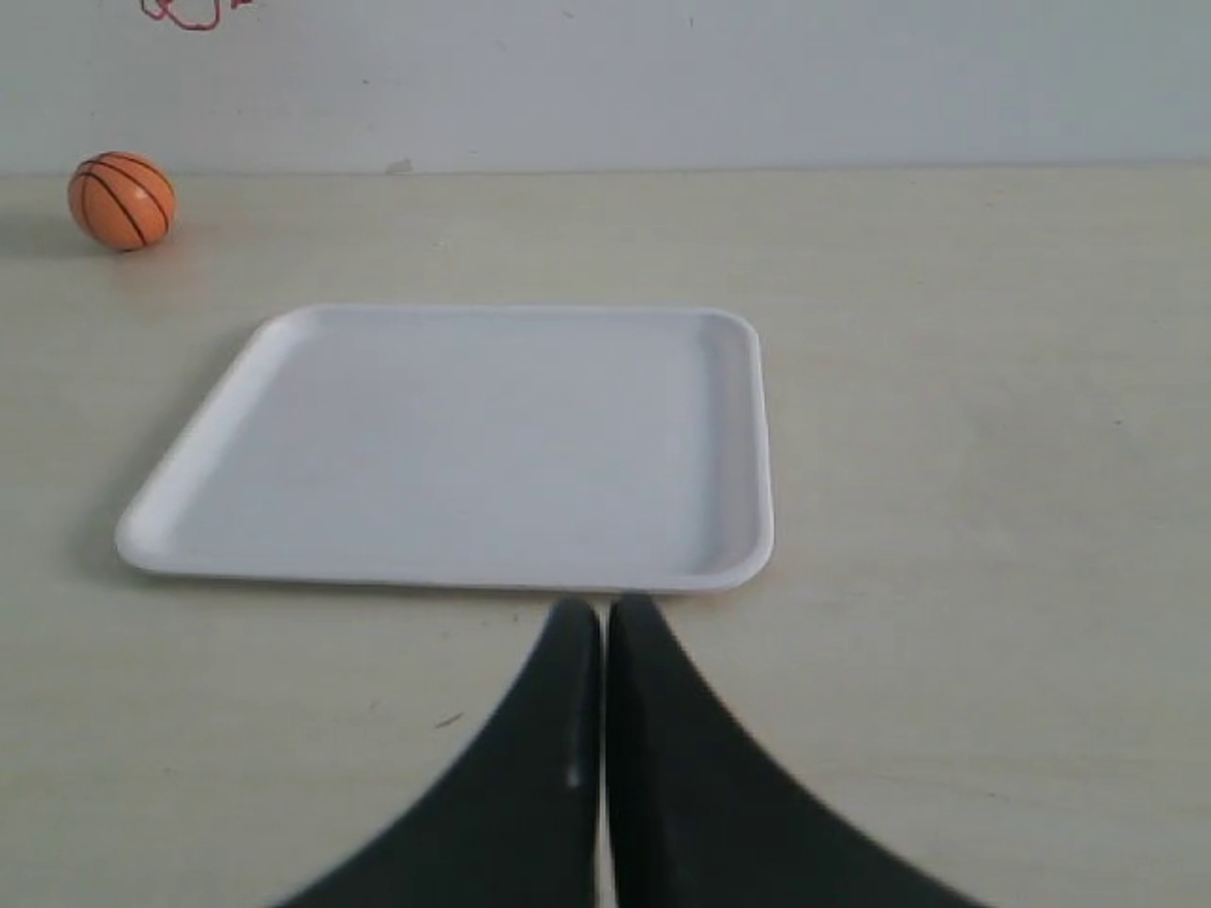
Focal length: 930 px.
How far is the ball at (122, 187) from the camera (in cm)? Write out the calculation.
Actual size ~ 5.8 cm
Opposite edges: (122, 154), (122, 250)
Size in the image = 250 - 154 = 96 px
Depth = focal length * actual size / size in the image = 930 * 5.8 / 96 = 56.2 cm
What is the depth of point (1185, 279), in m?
0.509
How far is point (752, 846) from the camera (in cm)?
6.5
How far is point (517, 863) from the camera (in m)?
0.063
